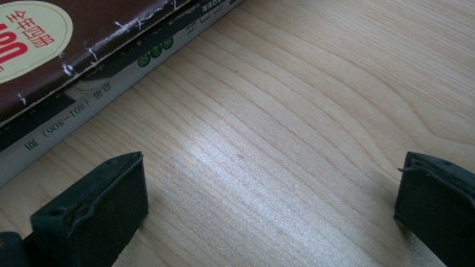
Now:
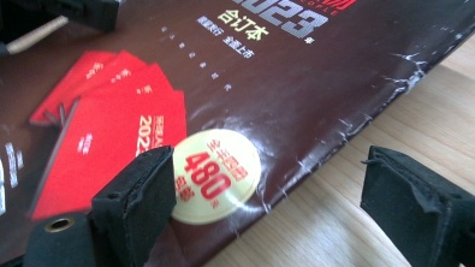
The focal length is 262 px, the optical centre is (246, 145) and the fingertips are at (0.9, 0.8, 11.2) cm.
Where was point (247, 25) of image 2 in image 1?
out of view
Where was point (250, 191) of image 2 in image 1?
[51, 56]
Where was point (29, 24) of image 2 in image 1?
out of view
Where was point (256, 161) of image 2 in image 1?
[68, 29]
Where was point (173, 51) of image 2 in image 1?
out of view
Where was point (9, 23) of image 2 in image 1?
out of view
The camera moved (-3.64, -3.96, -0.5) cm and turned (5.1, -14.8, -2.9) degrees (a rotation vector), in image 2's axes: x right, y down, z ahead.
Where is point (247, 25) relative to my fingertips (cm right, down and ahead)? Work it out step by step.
Same point in image 1: out of view, so can't triangulate
Depth by eye: about 16.0 cm
Right of the camera = (x - centre x) * depth / focal length = (247 - 246) * 16.0 / 262 = 0.1 cm
Down from the camera = (y - centre y) * depth / focal length = (25 - 145) * 16.0 / 262 = -7.3 cm
Offset = (right, down, depth) - fingertips = (0.1, -7.3, 16.0) - (0.9, 0.8, 11.2) = (-0.8, -8.1, 4.8) cm
Between the fingers? no
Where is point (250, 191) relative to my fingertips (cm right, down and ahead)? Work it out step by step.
Same point in image 1: (51, 56)
Lens distortion: small
Without the rotation = (51, 56) rotated by (-5.1, 14.8, 2.9) degrees = (147, 85)
Parallax in y = 85 - 191 = -106 px
Pixels from centre = 85 - 145 = -60 px
Depth = (focal length * move down - pixels from centre * move ahead) / parallax = (262 * (-3.96) - (-60) * (-0.5)) / (-106) = (-1037.52 - 30) / (-106) = -1067.52 / (-106) = 10.1 cm
Right of the camera = (x - centre x) * depth / focal length = (250 - 246) * 10.1 / 262 = 0.2 cm
Down from the camera = (y - centre y) * depth / focal length = (191 - 145) * 10.1 / 262 = 1.8 cm
Offset = (right, down, depth) - fingertips = (0.2, 1.8, 10.1) - (0.9, 0.8, 11.2) = (-0.7, 1.0, -1.1) cm
Between the fingers? yes
